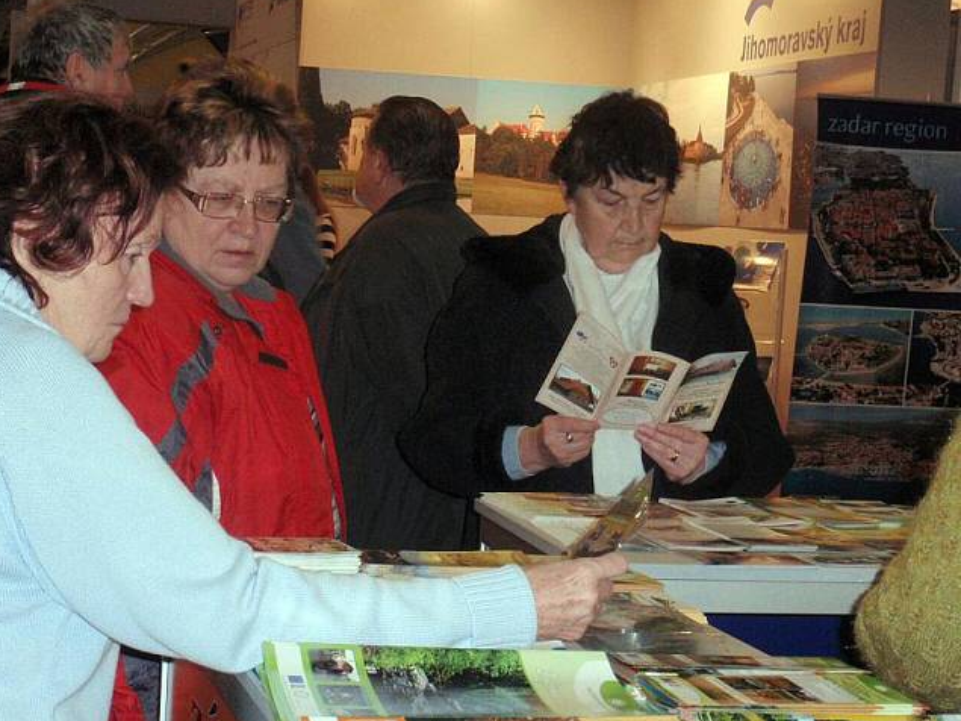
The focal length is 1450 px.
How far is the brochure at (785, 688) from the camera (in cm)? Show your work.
Endpoints: (612, 661), (922, 711)
Actual size ≈ 36.9 cm
Size in the image = √((922 - 612)² + (711 - 661)²) = 314 px
Distance = focal length · actual size / size in the image = 1450 · 36.9 / 314 = 170.4 cm
